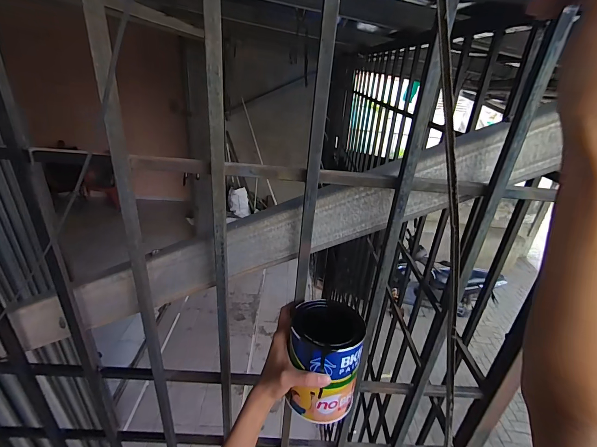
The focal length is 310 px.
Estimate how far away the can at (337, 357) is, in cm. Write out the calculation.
Endpoints: (333, 300), (311, 422)
Real span: about 16.7 cm
Span in pixels = sqrt((333 - 311)^2 + (422 - 300)^2) = 124 px
Depth = focal length * real span / span in pixels = 310 * 16.7 / 124 = 41.8 cm
